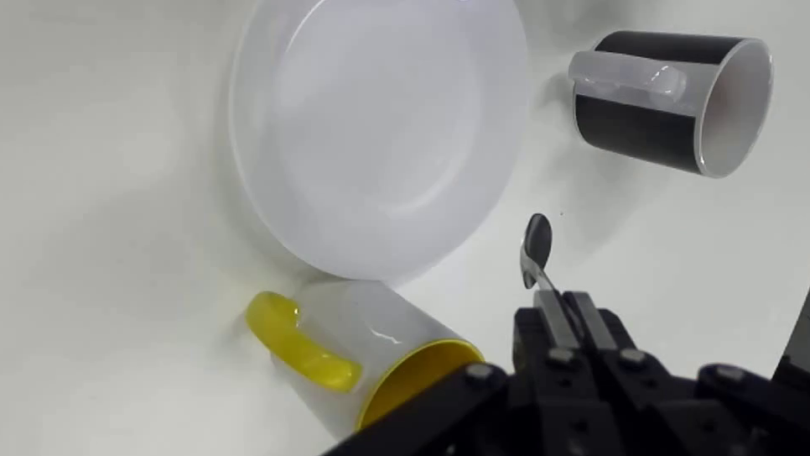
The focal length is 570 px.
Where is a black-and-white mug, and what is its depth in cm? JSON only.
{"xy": [643, 131], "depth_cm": 37.7}
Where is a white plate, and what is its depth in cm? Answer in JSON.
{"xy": [379, 91], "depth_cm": 30.9}
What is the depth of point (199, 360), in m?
0.302
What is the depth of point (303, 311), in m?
0.310
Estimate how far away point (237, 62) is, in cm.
25.0
